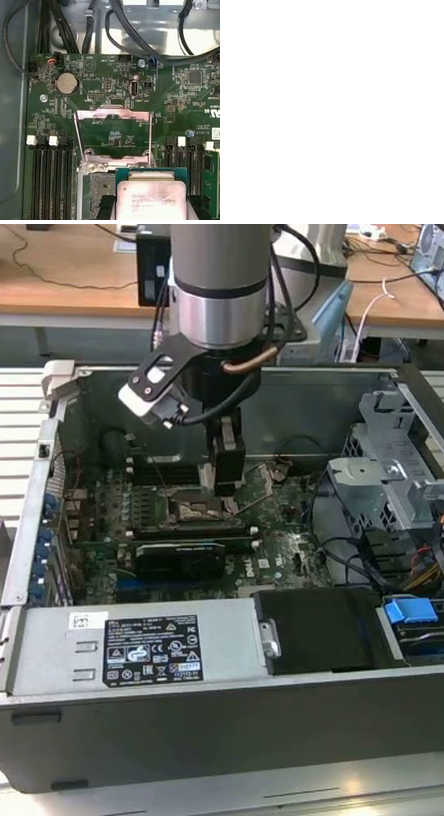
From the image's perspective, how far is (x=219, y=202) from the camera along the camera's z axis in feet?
0.719

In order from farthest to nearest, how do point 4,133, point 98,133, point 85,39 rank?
point 85,39 > point 98,133 > point 4,133

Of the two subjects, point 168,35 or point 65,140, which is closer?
point 65,140

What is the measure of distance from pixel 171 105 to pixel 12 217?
6.98 inches

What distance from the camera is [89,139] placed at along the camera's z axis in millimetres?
240

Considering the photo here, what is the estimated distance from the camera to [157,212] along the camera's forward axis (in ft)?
0.483

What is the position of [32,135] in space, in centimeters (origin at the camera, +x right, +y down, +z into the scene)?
(-6.9, 2.3, 23.0)

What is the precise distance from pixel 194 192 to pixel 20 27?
0.726 ft

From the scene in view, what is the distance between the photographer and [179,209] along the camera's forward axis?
0.478 ft

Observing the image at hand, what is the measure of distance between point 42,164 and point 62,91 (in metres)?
0.073

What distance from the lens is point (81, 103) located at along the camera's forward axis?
0.798 feet

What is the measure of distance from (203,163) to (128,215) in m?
0.097

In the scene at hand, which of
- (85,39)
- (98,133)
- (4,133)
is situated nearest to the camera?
(4,133)

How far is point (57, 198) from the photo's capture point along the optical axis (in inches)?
9.37

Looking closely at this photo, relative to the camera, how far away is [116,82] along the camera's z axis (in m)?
0.240

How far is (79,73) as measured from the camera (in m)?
0.246

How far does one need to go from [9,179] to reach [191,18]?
23.2 cm

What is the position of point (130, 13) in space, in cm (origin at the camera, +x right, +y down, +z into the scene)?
(2.2, -10.0, 25.6)

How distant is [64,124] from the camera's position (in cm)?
24.4

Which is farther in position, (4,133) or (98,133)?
(98,133)

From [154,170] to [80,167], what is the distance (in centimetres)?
9.8

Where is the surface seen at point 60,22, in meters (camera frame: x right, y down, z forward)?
(-0.050, -0.090, 0.259)
